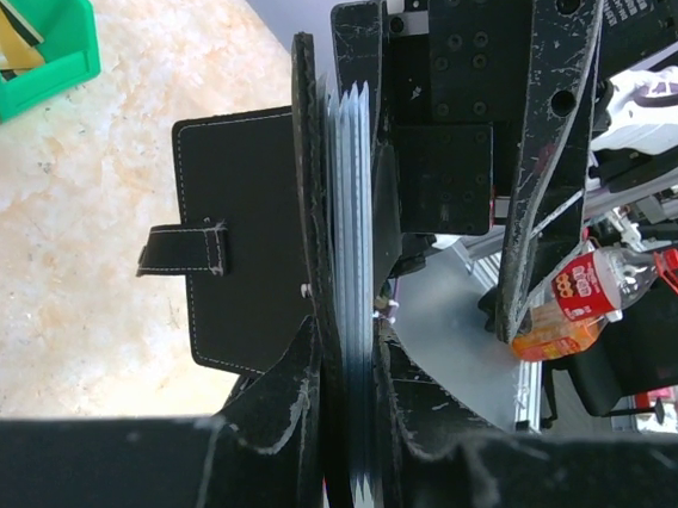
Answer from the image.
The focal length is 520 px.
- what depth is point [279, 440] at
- 6.6 centimeters
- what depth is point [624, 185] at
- 51.1 centimeters
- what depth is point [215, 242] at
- 19.6 centimeters
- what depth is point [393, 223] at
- 21.3 centimeters
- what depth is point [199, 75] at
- 64.6 centimeters
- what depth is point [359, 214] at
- 10.9 centimeters
